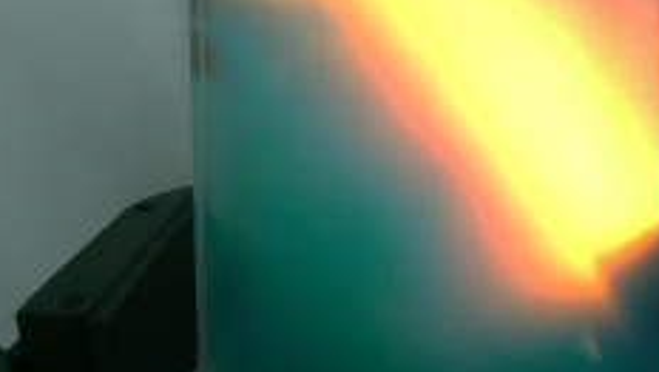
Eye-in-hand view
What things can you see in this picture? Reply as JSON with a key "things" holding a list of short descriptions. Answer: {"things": ["dark angular part", "blurry teal surface with a yellow and orange glow", "plain grey background"]}
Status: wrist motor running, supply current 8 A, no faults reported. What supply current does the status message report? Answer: 8 A
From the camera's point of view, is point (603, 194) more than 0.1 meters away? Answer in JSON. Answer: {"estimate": false}
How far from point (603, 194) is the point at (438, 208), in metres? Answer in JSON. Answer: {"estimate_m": 0.022}
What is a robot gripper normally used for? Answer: Grasping and holding objects
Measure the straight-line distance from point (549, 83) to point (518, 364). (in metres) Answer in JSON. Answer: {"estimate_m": 0.038}
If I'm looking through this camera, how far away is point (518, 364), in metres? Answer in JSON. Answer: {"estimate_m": 0.081}
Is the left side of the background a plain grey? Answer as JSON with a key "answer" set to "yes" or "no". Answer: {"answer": "yes"}
